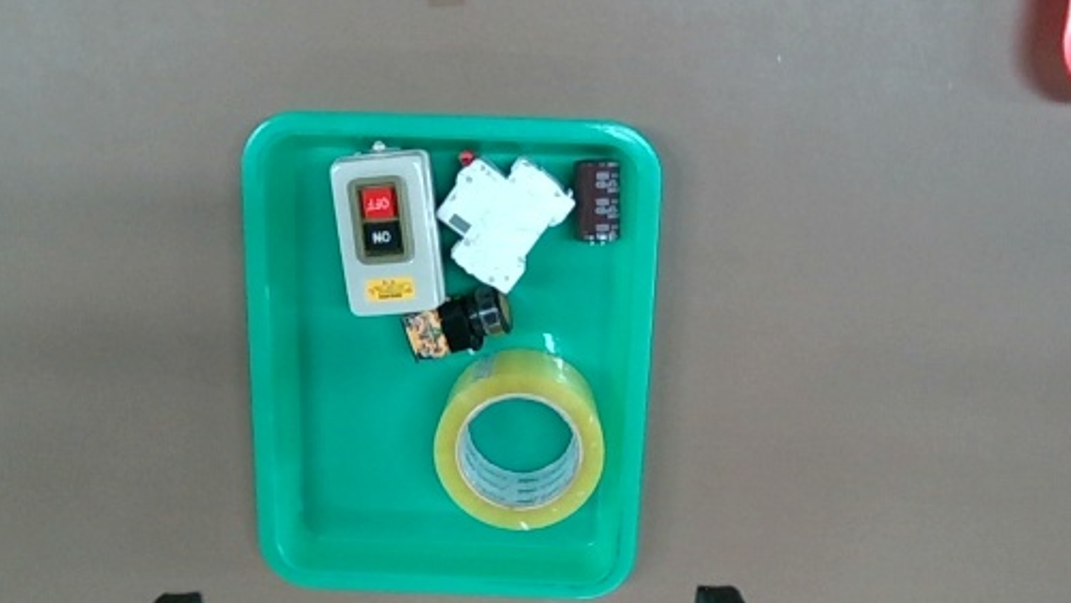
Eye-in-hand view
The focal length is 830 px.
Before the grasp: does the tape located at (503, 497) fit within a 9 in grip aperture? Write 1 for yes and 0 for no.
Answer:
1
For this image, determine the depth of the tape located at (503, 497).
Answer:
0.557 m, roughly.
